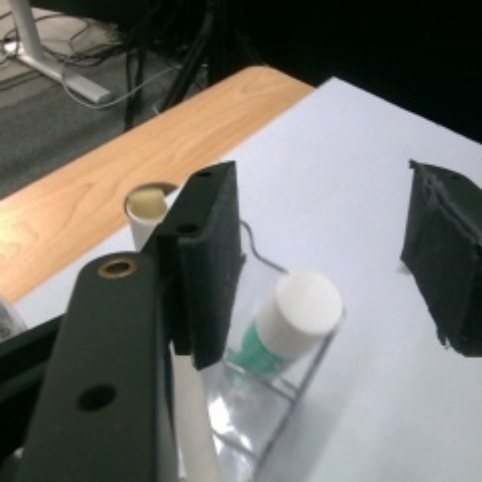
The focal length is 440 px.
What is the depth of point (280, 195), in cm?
33.7
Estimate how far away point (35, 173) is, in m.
1.236
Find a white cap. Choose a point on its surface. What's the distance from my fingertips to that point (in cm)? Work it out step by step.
Where the fingertips would meet: pixel (314, 222), depth ≈ 10.8 cm
White cap: pixel (300, 316), depth ≈ 16.8 cm
Ahead = object depth − fingertip depth = 16.8 − 10.8 = 6.0 cm
Right of the fingertips ≈ -0.3 cm
Down from the fingertips ≈ 3.4 cm
Distance = √(ahead² + right² + down²) = √(6.0² + (-0.3)² + 3.4²) = 6.9 cm
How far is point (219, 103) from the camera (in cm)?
45.0
